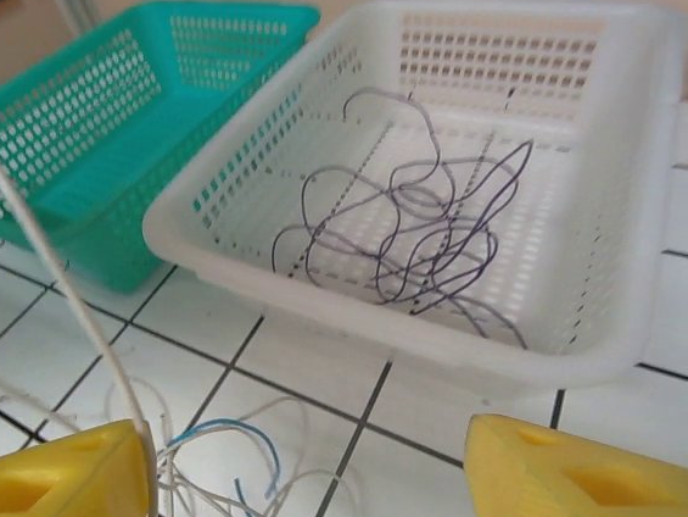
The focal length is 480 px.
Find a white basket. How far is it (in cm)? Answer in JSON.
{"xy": [581, 76], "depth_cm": 40.3}
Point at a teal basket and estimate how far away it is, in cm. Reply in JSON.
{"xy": [99, 124], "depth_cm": 54.6}
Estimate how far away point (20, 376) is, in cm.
36.2
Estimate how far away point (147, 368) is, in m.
0.345
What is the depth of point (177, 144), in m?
0.344
